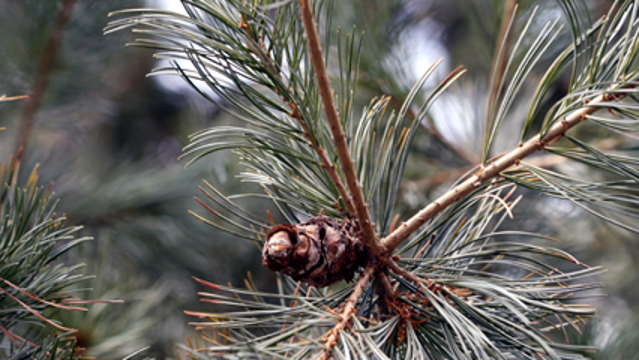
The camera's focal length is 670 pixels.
(1) Estimate how far from the lens the pine cone seen at (315, 251) is.
Solution: 310 mm
(2) Estimate depth: the point at (308, 264).
Solution: 312 mm
(3) Depth reading at the point at (303, 122)?
Solution: 308 mm
(4) Between the point at (303, 122) and the pine cone seen at (315, 251), what's the distance?
Solution: 60 mm
(5) the depth at the point at (305, 113)?
Solution: 305 mm
(6) What depth does the camera see the point at (42, 266) at?
Solution: 340 mm
